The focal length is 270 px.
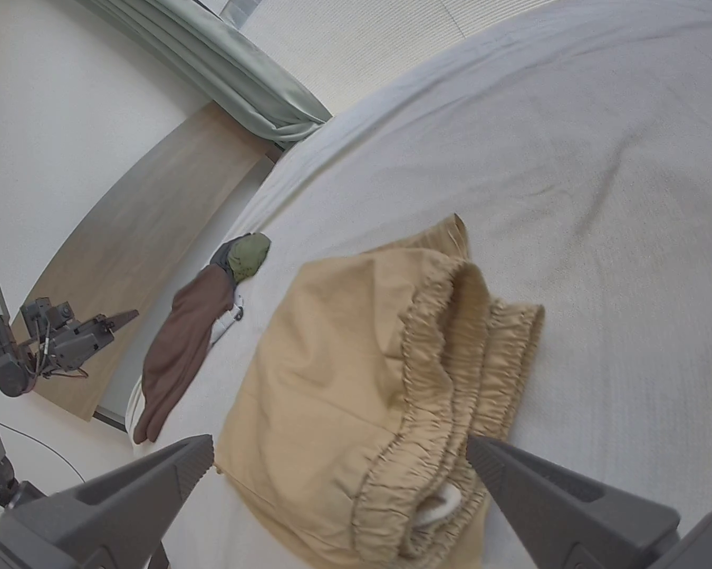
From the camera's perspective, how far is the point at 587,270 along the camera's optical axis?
0.137m

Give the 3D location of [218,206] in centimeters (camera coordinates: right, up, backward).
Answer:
(-58.7, 34.3, -107.2)

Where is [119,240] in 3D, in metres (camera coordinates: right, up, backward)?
(-0.842, 0.172, -0.775)

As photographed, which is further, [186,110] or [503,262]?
[186,110]

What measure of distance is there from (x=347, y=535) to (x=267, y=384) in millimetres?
122

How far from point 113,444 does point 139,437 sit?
58.8 centimetres

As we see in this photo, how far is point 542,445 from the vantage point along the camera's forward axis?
0.345 ft

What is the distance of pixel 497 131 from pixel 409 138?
17.6cm

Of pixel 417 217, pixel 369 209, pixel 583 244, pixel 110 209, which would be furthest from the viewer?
pixel 110 209

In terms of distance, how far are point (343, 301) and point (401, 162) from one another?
26.5 cm

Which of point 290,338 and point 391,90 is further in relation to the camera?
point 391,90

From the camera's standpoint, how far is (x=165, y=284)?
87.7cm

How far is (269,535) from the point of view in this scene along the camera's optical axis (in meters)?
0.157

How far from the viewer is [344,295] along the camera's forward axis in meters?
0.225

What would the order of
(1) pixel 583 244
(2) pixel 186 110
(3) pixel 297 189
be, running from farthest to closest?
(2) pixel 186 110, (3) pixel 297 189, (1) pixel 583 244

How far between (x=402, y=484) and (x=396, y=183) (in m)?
0.340

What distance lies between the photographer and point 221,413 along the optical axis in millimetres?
303

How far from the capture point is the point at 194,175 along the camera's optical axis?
40.10 inches

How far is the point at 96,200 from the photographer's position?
2.474ft

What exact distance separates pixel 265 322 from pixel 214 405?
0.139 meters

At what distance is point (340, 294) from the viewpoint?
0.228 meters

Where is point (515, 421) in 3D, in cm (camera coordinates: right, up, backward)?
(8.4, -7.0, -12.1)

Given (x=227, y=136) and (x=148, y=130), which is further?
(x=227, y=136)
